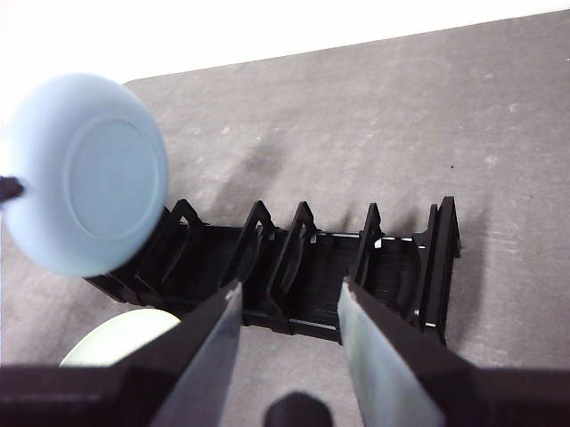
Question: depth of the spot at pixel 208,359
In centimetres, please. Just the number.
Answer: 9.1

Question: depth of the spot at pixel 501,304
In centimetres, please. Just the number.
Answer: 34.1

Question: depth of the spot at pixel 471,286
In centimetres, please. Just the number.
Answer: 36.1

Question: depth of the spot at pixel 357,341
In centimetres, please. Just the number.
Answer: 10.8

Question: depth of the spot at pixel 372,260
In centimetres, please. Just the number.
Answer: 39.9

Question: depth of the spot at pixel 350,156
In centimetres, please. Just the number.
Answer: 52.3

